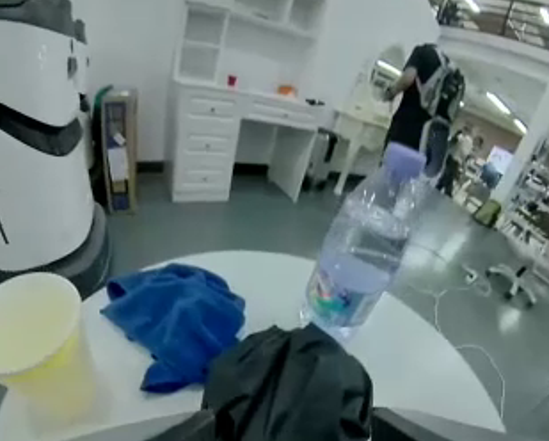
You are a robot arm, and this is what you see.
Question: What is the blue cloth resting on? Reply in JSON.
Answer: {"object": "blue cloth", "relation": "on", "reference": "white round table"}

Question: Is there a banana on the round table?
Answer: No, there is no banana on the round table.

Question: Quick check: how far is the table at <437, 358> from the cloth at <176, 322>, in mm? Tell me briefly.
Answer: My estimate is 302 mm.

Question: Which is closer to the camera if you compare the table at <437, 358> and the bottle at <361, 255>? Tell me briefly.
Answer: It looks like the bottle is nearer.

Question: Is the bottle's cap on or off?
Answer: On

